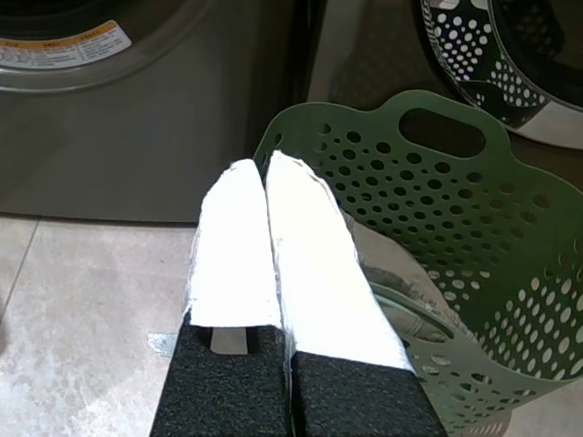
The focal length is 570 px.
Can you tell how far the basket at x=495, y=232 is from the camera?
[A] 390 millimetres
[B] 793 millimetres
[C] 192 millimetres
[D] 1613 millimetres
[B]
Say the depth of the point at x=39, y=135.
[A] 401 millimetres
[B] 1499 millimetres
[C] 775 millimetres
[C]
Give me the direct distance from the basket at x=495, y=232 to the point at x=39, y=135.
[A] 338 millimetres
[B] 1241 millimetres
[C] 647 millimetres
[C]
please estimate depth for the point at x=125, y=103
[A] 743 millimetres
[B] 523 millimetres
[A]
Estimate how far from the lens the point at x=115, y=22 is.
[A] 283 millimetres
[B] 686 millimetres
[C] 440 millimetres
[B]
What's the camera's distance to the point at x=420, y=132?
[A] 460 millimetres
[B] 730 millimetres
[B]
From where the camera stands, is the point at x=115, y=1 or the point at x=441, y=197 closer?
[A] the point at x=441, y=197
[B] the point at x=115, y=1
[B]
